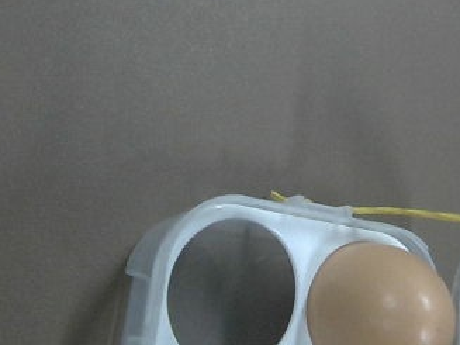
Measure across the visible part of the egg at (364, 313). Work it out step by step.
Actual size ≈ 4.4 cm
Opposite edges: (307, 313), (453, 313)
Apparent size = 453 - 307 = 146 px
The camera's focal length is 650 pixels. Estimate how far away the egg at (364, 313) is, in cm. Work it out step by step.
Distance = focal length · actual size / apparent size = 650 · 4.4 / 146 = 19.6 cm
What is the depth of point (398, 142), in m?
0.280
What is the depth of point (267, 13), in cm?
25.8
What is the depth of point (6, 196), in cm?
19.2
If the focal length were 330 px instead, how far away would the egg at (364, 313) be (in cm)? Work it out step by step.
Distance = focal length · actual size / apparent size = 330 · 4.4 / 146 = 9.9 cm
